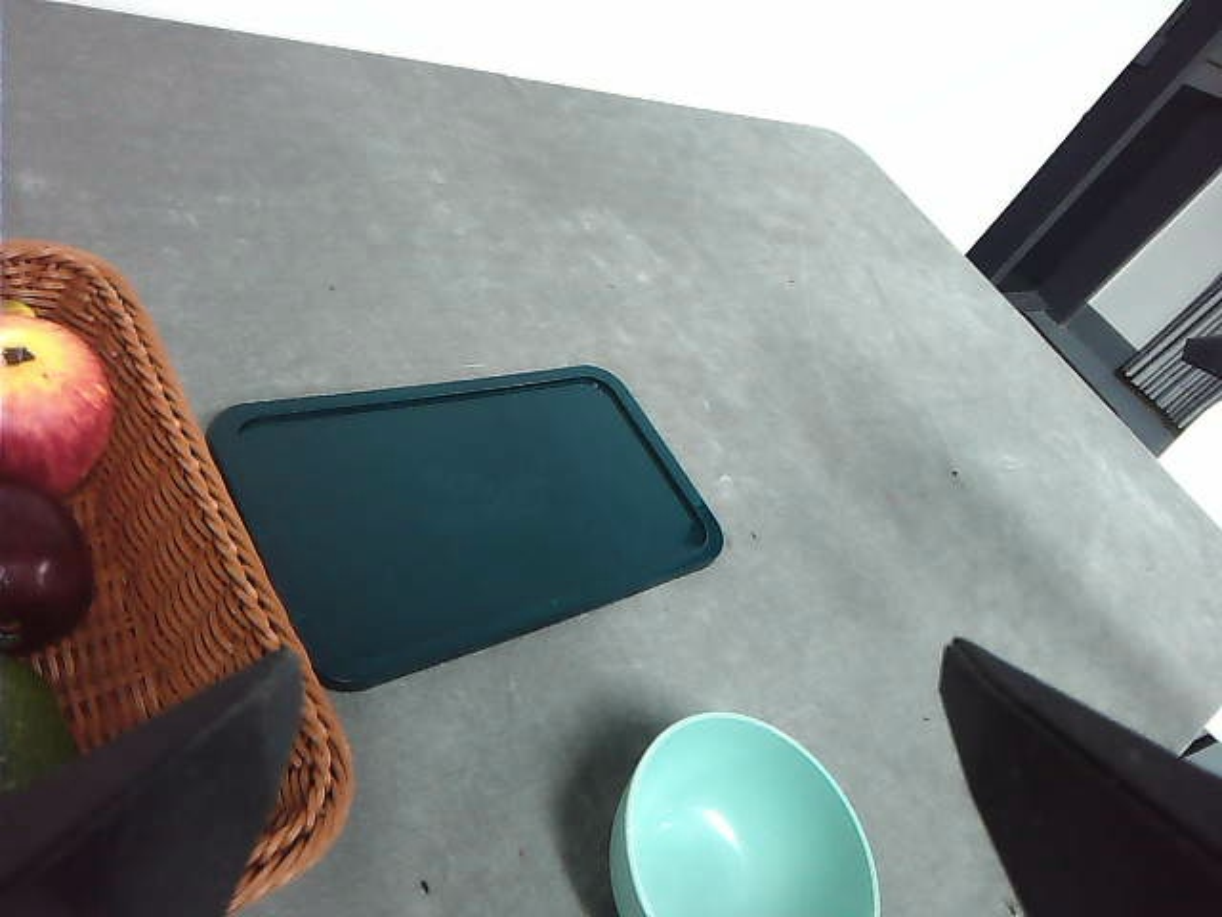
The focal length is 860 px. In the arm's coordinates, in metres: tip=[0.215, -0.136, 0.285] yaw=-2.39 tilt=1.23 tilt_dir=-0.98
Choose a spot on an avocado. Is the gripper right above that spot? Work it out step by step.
Avocado: pixel (35, 740)
Spot straight below the gripper: below the picture
Offset right in the picture ≈ -0.113 m
Offset up in the picture ≈ 0.068 m
Picture right, in the arm's axes = (cos(yaw), sin(yaw)) = (cos(-2.39), sin(-2.39)) = (-0.731, -0.683)
Picture up, in the arm's axes = (-sin(yaw), cos(yaw)) = (0.683, -0.731)
Move = offset right × picture right + offset up × picture up = -0.113 × (-0.731, -0.683) + 0.068 × (0.683, -0.731) = (0.129, 0.027) m
New position = tip + move = (0.215, -0.136) + (0.129, 0.027) = (0.344, -0.109) m
Distance to move = √(0.129² + 0.027²) = 0.132 m
Lined up (within 0.02 m)? 0.132 ≥ 0.02, so no
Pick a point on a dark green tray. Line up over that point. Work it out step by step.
Dark green tray: pixel (430, 524)
Spot straight below the gripper: below the picture
Offset right in the picture ≈ -0.007 m
Offset up in the picture ≈ 0.235 m
Picture right, in the arm's axes = (cos(yaw), sin(yaw)) = (cos(-2.39), sin(-2.39)) = (-0.731, -0.683)
Picture up, in the arm's axes = (-sin(yaw), cos(yaw)) = (0.683, -0.731)
Move = offset right × picture right + offset up × picture up = -0.007 × (-0.731, -0.683) + 0.235 × (0.683, -0.731) = (0.166, -0.167) m
New position = tip + move = (0.215, -0.136) + (0.166, -0.167) = (0.381, -0.303) m
Distance to move = √(0.166² + (-0.167)²) = 0.235 m
Lined up before the move (within 0.02 m)? 0.235 ≥ 0.02, so no
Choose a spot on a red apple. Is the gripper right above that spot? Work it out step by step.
Red apple: pixel (58, 409)
Spot straight below the gripper: below the picture
Offset right in the picture ≈ -0.154 m
Offset up in the picture ≈ 0.179 m
Picture right, in the arm's axes = (cos(yaw), sin(yaw)) = (cos(-2.39), sin(-2.39)) = (-0.731, -0.683)
Picture up, in the arm's axes = (-sin(yaw), cos(yaw)) = (0.683, -0.731)
Move = offset right × picture right + offset up × picture up = -0.154 × (-0.731, -0.683) + 0.179 × (0.683, -0.731) = (0.235, -0.026) m
New position = tip + move = (0.215, -0.136) + (0.235, -0.026) = (0.450, -0.162) m
Distance to move = √(0.235² + (-0.026)²) = 0.236 m
Lined up (within 0.02 m)? 0.236 ≥ 0.02, so no
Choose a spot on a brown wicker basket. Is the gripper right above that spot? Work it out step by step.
Brown wicker basket: pixel (184, 612)
Spot straight below the gripper: below the picture
Offset right in the picture ≈ -0.092 m
Offset up in the picture ≈ 0.138 m
Picture right, in the arm's axes = (cos(yaw), sin(yaw)) = (cos(-2.39), sin(-2.39)) = (-0.731, -0.683)
Picture up, in the arm's axes = (-sin(yaw), cos(yaw)) = (0.683, -0.731)
Move = offset right × picture right + offset up × picture up = -0.092 × (-0.731, -0.683) + 0.138 × (0.683, -0.731) = (0.162, -0.038) m
New position = tip + move = (0.215, -0.136) + (0.162, -0.038) = (0.377, -0.174) m
Distance to move = √(0.162² + (-0.038)²) = 0.166 m
Lined up (within 0.02 m)? 0.166 ≥ 0.02, so no
